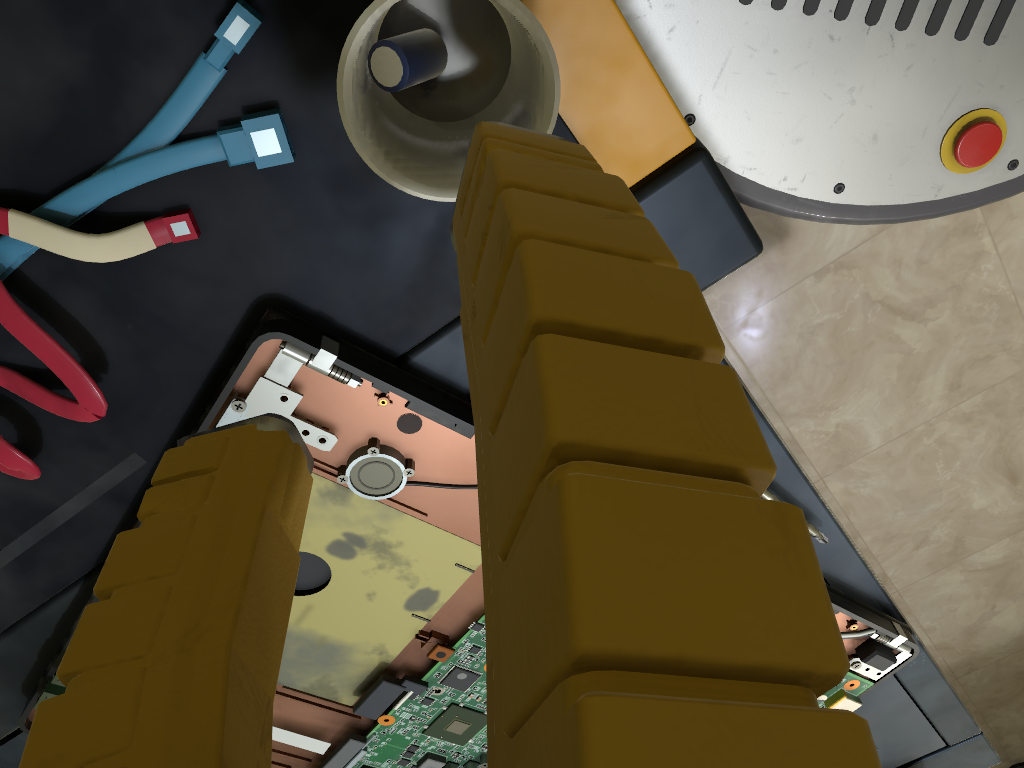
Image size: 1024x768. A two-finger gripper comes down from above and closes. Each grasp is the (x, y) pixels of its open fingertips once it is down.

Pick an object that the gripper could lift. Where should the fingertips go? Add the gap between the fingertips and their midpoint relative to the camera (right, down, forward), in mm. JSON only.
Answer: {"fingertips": [[944, 176], [1001, 105]], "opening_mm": 57, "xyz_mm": [331, -174, 592]}

